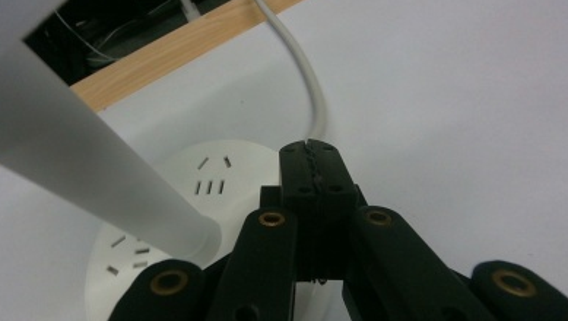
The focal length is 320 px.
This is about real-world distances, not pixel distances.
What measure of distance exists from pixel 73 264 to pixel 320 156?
180mm

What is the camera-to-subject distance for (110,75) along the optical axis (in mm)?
316

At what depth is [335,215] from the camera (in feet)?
0.260

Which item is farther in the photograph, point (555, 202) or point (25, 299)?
point (25, 299)

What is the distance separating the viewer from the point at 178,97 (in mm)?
246

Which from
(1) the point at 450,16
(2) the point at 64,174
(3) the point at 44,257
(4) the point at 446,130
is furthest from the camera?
(1) the point at 450,16

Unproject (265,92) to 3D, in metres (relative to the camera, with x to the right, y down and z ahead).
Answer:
(-0.014, -0.049, 0.226)

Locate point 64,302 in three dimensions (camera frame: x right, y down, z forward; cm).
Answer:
(-12.6, 8.2, 17.8)

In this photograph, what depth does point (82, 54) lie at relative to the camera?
133.9 cm

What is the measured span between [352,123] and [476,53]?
0.091 metres

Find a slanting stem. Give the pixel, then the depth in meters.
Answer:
(76, 149), 0.076 meters

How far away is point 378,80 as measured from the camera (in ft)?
0.680

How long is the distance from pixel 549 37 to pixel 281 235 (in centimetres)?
22.3

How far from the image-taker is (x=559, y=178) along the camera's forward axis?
0.495 ft

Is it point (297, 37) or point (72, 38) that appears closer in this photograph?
point (297, 37)

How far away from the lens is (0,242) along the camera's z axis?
212 millimetres

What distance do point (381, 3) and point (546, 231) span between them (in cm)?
19.0

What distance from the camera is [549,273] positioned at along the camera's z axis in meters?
0.133
